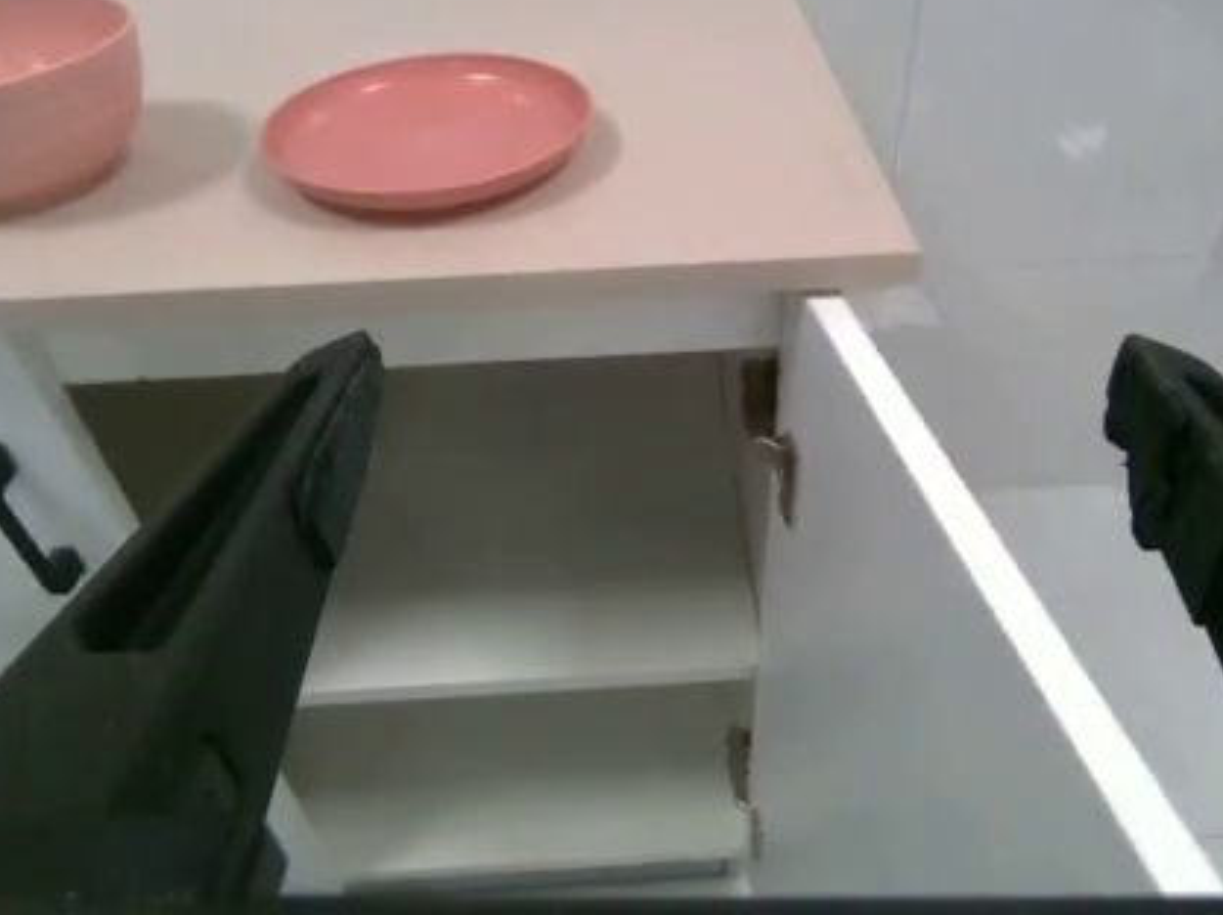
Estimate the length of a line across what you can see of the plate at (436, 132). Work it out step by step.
Actual size ≈ 16.6 cm
Edges: (261, 150), (588, 118)
Size in the image = √((588 - 261)² + (150 - 118)²) = 329 px
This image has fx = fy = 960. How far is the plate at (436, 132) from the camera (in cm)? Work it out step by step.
Distance = focal length × actual size / size in the image = 960 × 16.6 / 329 = 48.4 cm
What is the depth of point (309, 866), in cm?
80.8
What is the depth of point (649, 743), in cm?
90.7
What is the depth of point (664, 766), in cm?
89.2
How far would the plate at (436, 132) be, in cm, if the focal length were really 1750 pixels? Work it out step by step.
Distance = focal length × actual size / size in the image = 1750 × 16.6 / 329 = 88.3 cm
